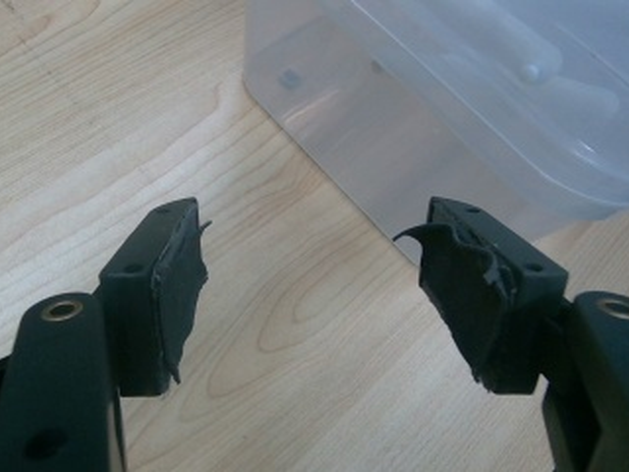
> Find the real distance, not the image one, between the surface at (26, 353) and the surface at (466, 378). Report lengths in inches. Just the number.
7.8
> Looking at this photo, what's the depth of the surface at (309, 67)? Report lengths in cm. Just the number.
19.0
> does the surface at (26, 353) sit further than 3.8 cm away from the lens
yes
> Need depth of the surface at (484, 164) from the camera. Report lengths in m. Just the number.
0.151
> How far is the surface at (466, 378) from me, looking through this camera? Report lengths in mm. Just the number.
211
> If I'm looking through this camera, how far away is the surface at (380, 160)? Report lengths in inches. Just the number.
7.6
